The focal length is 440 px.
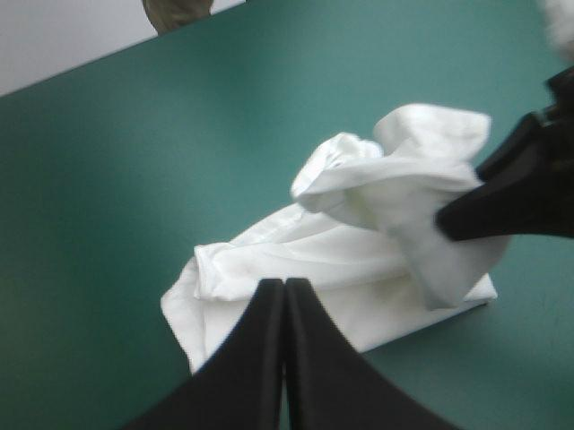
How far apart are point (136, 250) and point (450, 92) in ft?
1.282

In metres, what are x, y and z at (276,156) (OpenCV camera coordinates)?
(-0.007, -0.040, 0.483)

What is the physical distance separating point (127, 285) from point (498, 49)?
0.506 metres

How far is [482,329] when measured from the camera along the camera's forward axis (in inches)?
15.66

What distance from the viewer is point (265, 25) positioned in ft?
1.892

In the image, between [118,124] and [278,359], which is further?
[118,124]

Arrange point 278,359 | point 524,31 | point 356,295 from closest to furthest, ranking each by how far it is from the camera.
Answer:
point 278,359 < point 356,295 < point 524,31

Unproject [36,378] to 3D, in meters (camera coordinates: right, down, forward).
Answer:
(-0.212, 0.160, 0.385)

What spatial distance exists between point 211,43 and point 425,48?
10.55 inches

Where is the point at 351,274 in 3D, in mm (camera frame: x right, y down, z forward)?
(63, 76, 414)

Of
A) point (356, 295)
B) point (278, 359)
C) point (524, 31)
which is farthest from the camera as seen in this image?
point (524, 31)

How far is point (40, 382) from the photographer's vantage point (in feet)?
1.257

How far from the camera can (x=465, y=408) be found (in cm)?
36.9

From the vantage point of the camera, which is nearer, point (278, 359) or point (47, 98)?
point (278, 359)

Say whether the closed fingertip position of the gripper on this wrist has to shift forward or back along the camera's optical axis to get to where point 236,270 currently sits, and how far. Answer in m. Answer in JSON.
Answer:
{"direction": "forward", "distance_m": 0.297}

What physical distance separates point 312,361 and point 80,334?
386 millimetres

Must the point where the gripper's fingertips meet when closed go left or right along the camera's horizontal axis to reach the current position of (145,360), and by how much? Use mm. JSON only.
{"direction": "left", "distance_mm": 121}

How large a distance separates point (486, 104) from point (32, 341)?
526 mm

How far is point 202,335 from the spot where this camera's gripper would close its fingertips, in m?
0.288

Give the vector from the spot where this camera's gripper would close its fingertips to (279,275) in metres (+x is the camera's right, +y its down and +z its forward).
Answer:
(-0.005, 0.045, 0.291)

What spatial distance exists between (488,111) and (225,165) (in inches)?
11.96

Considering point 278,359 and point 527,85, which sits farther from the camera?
point 527,85

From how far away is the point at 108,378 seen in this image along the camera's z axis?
1.258 ft

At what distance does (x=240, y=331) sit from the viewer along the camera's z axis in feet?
0.288

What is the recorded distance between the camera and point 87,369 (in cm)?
38.7

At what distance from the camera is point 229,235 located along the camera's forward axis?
0.440 m

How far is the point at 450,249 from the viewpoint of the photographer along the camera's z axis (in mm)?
243
